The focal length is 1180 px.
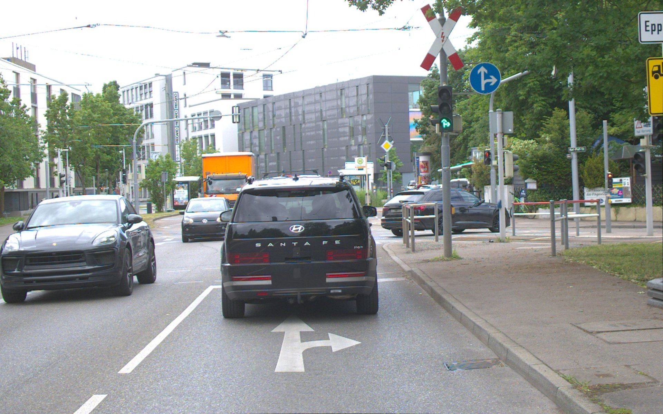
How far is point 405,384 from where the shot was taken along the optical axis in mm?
9537

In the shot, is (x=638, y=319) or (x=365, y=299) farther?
(x=365, y=299)

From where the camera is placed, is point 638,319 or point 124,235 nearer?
point 638,319

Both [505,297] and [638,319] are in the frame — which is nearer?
[638,319]

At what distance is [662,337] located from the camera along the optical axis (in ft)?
34.4

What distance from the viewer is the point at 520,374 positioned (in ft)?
32.5

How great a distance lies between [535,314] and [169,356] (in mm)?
4060

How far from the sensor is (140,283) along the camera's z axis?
18416mm

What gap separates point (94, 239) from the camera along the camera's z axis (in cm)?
1803

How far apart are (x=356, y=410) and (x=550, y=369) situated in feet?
5.98

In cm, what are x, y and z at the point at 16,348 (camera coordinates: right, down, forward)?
(-318, 147, 1205)

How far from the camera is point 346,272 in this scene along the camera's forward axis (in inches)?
518

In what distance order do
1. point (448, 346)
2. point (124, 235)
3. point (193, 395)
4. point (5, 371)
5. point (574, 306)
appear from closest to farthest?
point (193, 395) < point (5, 371) < point (448, 346) < point (574, 306) < point (124, 235)

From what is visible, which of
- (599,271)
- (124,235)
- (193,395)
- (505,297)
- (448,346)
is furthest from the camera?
(124,235)

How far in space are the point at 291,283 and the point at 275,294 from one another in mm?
245

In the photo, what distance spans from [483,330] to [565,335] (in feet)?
4.30

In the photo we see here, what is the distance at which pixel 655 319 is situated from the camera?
38.3 ft

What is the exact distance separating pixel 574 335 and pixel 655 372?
202cm

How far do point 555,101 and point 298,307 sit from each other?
45306 mm

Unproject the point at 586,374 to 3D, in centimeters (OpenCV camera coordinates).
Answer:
(195, 129, 896)

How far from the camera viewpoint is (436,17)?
72.9ft

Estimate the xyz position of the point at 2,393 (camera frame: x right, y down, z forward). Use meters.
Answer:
(-2.54, 1.48, 9.23)

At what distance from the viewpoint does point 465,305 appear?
46.4 ft
